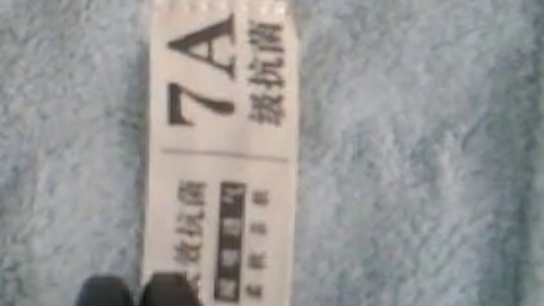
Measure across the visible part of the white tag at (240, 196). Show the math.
Real size ≈ 2.0 cm
Opposite edges: (147, 193), (293, 198)
Size in the image = √((293 - 147)² + (198 - 193)²) = 146 px
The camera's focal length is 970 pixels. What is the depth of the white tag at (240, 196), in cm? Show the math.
Distance = focal length × real size / size in the image = 970 × 2.0 / 146 = 13.3 cm
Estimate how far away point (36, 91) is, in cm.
13.9
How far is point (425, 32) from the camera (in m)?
0.132
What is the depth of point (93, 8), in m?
0.139
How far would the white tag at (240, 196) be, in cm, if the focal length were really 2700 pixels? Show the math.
Distance = focal length × real size / size in the image = 2700 × 2.0 / 146 = 37.0 cm
